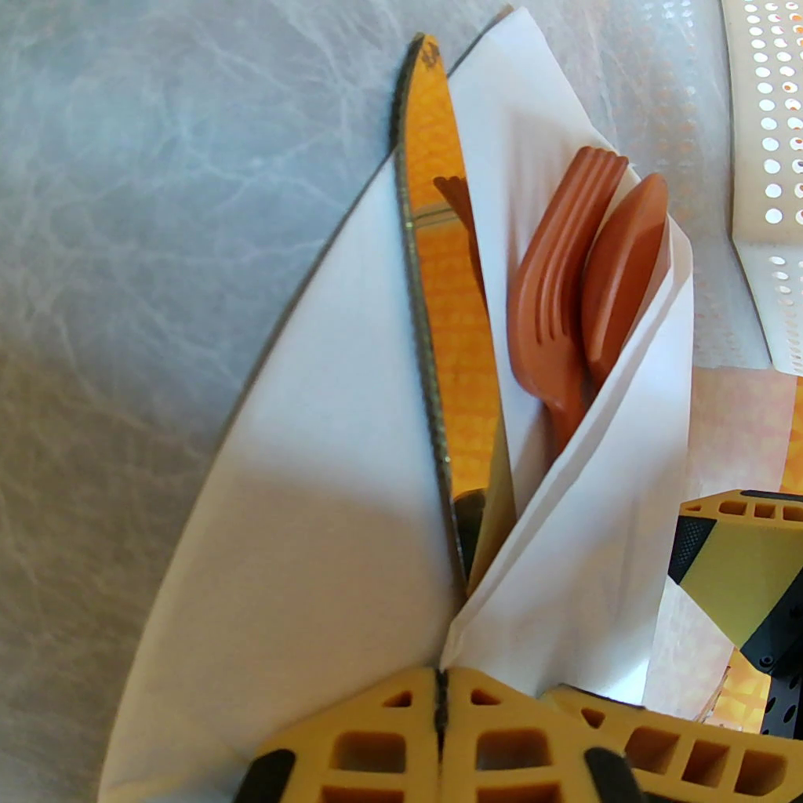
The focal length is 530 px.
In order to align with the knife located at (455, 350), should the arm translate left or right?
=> right
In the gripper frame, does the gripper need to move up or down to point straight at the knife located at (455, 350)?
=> up
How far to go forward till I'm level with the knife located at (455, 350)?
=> 1.5 centimetres
